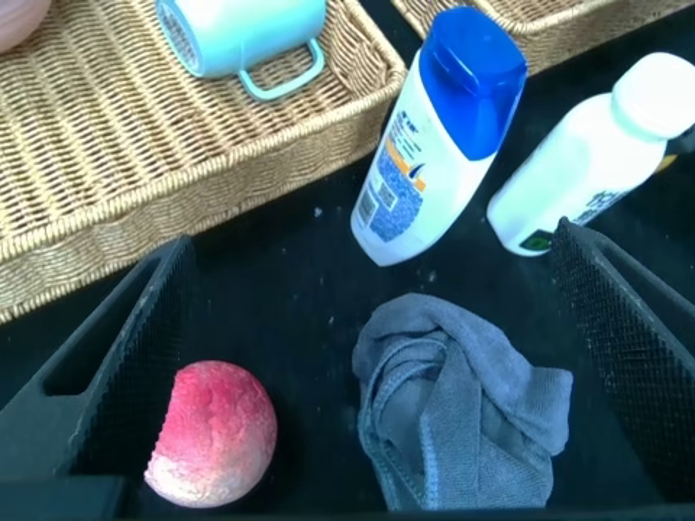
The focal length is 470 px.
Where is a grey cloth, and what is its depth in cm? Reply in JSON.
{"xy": [462, 417], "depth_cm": 22.1}
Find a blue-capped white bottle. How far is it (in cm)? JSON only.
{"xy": [465, 81], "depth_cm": 18.2}
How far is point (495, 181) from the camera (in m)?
0.368
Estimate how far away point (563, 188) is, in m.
0.273
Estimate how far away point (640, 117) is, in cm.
22.6
